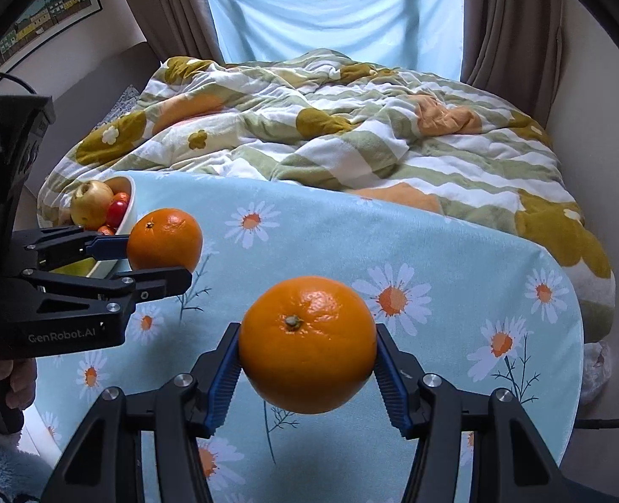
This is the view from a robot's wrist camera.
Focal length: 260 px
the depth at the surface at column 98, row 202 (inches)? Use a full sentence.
The distance from the camera to the surface at column 98, row 202 is 10.0 inches.
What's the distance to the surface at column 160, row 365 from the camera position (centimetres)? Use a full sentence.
The range from the camera to the surface at column 160, row 365 is 17.8 centimetres.
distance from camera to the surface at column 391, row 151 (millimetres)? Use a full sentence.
The range from the camera to the surface at column 391, row 151 is 510 millimetres.
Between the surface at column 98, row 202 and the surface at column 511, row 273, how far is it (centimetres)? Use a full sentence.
Measured point to point, the surface at column 511, row 273 and the surface at column 98, row 202 are 46.9 centimetres apart.
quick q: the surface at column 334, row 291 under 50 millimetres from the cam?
no
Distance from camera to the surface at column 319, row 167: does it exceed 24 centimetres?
yes
